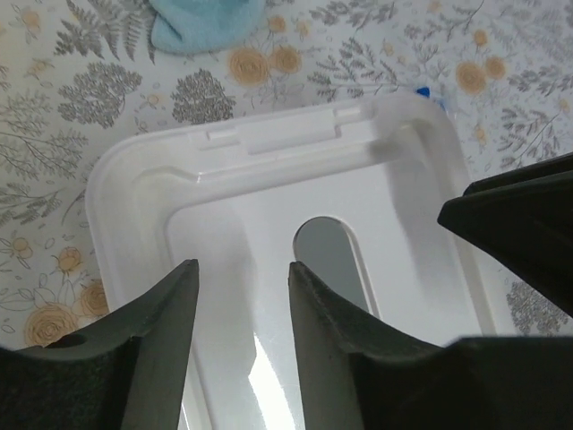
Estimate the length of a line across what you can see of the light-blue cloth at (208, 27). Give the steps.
Real size ≈ 9.3 cm
Edge pixels: (153, 27), (255, 27)
Apparent size = 255 − 153 = 102 px
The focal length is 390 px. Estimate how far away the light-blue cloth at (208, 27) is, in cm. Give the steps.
Distance from the camera = focal length × real size ÷ apparent size = 390 × 9.3 ÷ 102 = 35.6 cm
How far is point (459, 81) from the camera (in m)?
0.43
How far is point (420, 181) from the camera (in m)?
0.22
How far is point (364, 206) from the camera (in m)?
0.21
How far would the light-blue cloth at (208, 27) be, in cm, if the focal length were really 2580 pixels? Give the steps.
Distance from the camera = focal length × real size ÷ apparent size = 2580 × 9.3 ÷ 102 = 235.2 cm
